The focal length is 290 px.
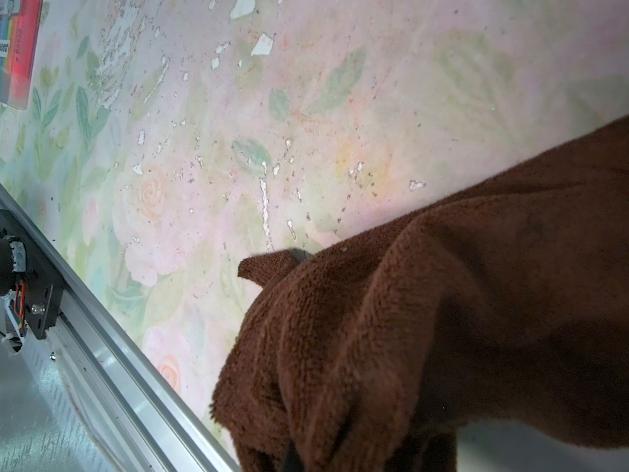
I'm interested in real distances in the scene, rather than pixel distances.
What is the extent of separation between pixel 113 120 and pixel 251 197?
191 mm

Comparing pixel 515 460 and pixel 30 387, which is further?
pixel 30 387

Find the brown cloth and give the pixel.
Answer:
(523, 296)

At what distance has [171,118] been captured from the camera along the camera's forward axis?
0.23 m

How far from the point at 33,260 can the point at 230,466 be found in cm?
32.0

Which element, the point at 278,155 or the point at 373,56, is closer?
the point at 373,56

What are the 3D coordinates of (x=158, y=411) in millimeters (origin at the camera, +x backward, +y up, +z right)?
(-215, -127, -120)

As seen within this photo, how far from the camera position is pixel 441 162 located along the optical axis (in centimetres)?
12.9

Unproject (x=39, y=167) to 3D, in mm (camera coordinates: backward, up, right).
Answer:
(-353, 78, -338)

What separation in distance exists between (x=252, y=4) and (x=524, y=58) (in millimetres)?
163

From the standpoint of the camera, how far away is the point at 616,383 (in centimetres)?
9.5

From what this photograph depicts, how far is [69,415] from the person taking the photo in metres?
0.28

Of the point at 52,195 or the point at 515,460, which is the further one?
the point at 52,195

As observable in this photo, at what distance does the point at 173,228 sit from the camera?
0.713 feet

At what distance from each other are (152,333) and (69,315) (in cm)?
14.7

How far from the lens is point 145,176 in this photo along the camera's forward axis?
0.785 feet

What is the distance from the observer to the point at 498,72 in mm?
121

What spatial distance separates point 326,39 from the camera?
163 mm
